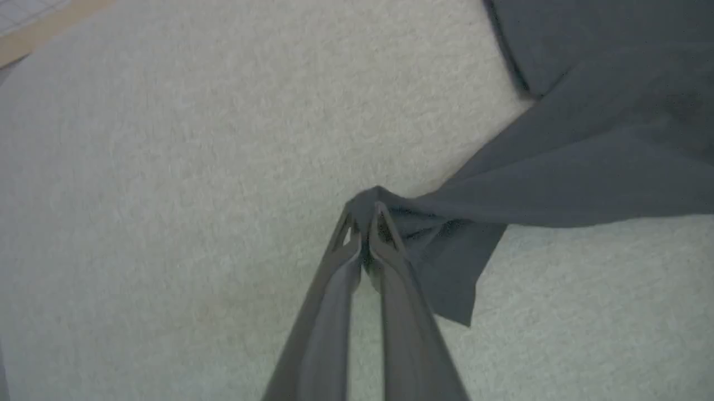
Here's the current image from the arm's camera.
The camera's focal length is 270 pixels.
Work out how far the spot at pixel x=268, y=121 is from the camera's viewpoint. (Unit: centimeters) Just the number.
18.2
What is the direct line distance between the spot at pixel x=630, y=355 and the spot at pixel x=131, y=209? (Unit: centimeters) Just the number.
32.4
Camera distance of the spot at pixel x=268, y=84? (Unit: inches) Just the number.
7.4
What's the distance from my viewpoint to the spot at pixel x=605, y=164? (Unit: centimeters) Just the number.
13.6
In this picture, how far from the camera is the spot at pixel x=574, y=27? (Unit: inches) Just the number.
6.5
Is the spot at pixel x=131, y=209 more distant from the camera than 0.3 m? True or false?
False
